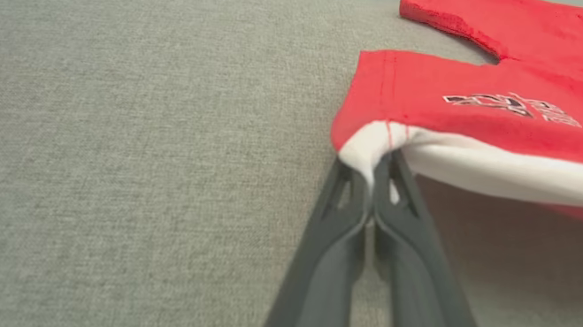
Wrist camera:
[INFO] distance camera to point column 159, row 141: 7.2 inches
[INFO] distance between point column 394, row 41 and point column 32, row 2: 8.3 inches
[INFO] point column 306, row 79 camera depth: 8.7 inches
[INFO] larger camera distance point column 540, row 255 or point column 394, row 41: point column 394, row 41
